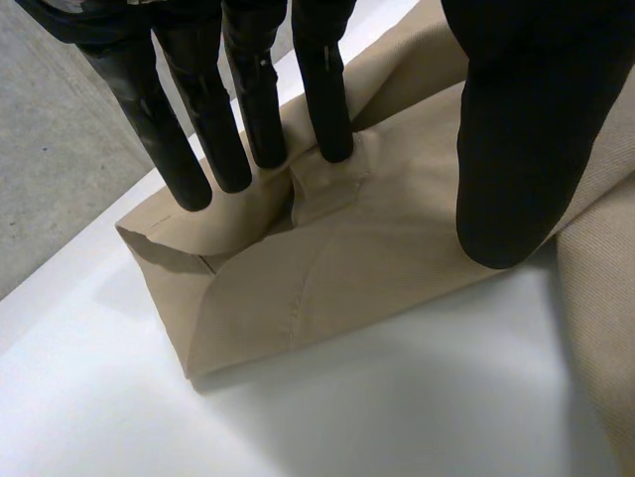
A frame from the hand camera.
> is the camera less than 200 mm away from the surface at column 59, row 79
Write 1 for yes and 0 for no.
0
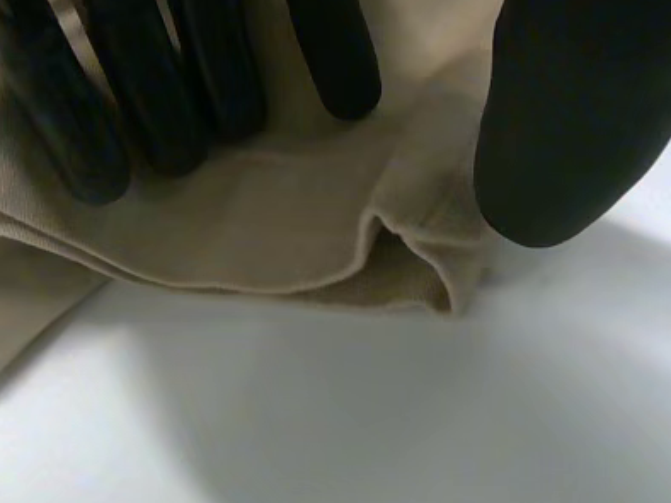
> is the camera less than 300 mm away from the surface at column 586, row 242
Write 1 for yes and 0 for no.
1
